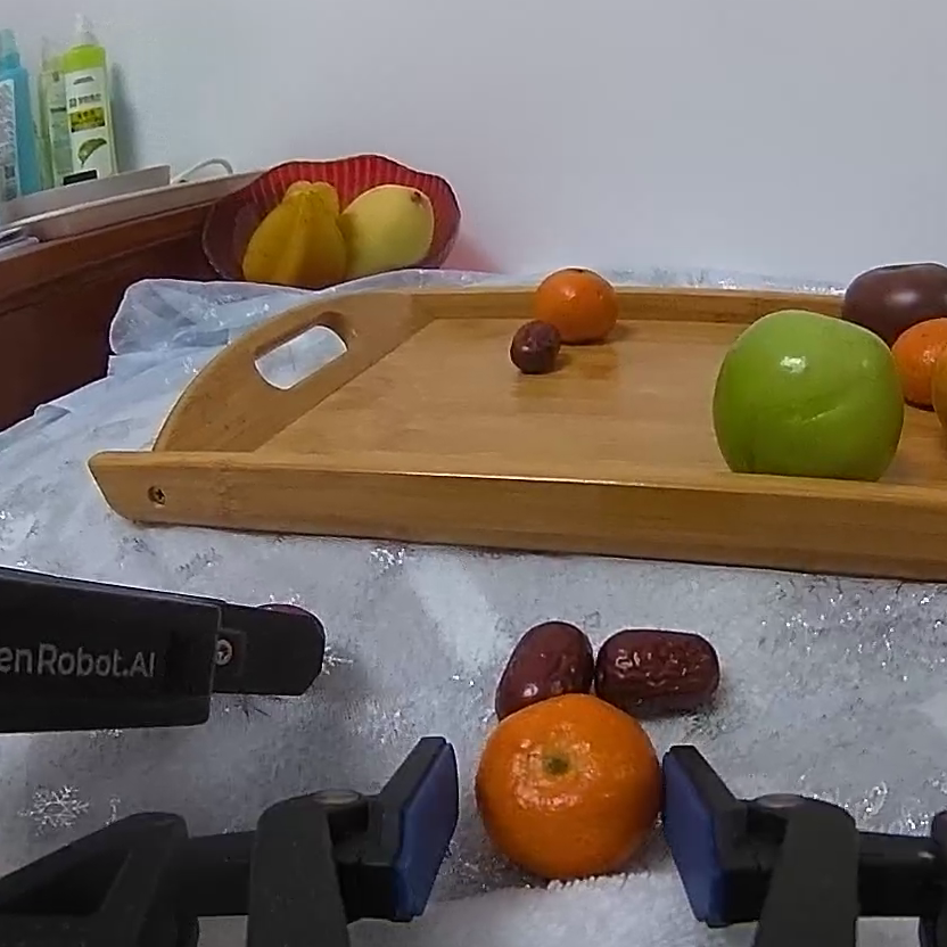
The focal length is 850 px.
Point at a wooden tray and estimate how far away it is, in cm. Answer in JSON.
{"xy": [337, 456], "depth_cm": 25.8}
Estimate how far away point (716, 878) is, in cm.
9.6
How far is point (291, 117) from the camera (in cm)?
76.7
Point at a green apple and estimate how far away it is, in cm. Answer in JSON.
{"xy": [805, 390], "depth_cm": 22.5}
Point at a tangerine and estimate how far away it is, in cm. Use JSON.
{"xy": [913, 344], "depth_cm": 31.5}
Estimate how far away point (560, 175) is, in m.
0.743
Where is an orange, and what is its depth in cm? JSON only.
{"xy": [571, 781], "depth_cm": 13.1}
